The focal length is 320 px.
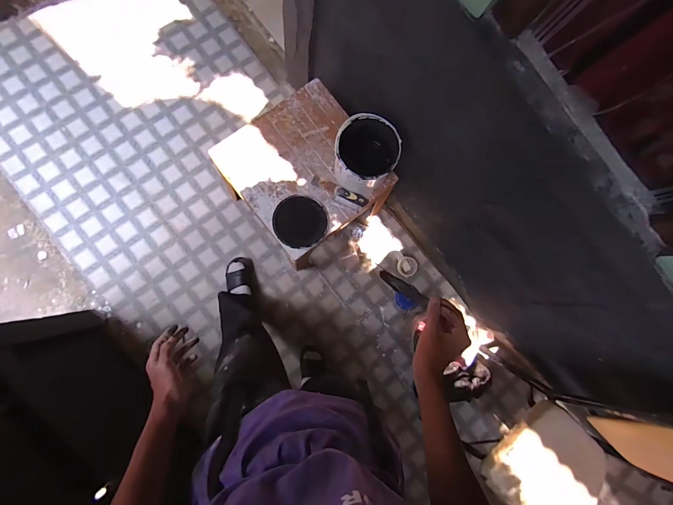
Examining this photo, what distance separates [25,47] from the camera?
4.971 ft

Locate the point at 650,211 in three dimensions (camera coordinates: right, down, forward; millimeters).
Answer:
(644, -85, 662)

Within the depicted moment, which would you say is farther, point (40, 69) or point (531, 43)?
point (40, 69)

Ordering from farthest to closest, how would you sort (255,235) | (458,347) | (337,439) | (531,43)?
(255,235), (531,43), (458,347), (337,439)

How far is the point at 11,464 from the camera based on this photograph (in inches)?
28.03

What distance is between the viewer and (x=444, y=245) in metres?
1.422

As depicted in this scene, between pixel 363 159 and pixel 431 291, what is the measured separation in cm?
82.9

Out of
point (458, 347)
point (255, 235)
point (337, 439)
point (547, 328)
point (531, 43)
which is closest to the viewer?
point (337, 439)

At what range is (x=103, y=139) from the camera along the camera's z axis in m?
1.486

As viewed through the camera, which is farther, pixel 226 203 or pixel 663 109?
pixel 226 203

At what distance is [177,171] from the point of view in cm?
148.8

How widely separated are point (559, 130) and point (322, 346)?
1206mm

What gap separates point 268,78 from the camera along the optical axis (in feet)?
5.214

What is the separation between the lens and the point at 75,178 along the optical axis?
1.452 metres

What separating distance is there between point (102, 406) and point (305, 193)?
880mm

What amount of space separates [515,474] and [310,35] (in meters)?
1.643

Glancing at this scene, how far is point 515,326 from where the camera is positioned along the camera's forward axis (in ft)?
4.610

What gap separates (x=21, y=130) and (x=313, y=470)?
76.41 inches

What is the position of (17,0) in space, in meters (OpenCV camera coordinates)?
(-1.493, -1.177, 1.501)

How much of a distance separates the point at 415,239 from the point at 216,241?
3.133 feet

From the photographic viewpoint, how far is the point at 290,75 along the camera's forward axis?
1.484 m

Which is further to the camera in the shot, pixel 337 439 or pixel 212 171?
pixel 212 171

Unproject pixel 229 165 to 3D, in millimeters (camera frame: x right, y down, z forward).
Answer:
(-354, -287, 1063)
